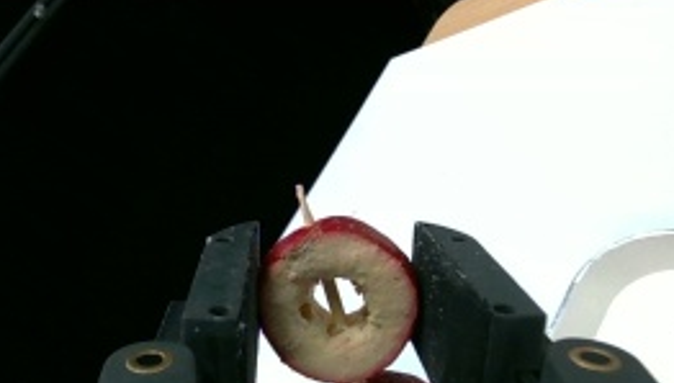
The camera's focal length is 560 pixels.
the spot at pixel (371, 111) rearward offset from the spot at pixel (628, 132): 27 centimeters.
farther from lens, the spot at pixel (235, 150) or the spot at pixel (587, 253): The spot at pixel (235, 150).
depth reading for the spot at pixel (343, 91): 135 centimeters.
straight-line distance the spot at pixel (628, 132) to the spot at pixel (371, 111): 30 centimeters.
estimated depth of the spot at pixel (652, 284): 23 centimeters.
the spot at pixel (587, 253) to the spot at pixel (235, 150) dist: 101 centimeters.
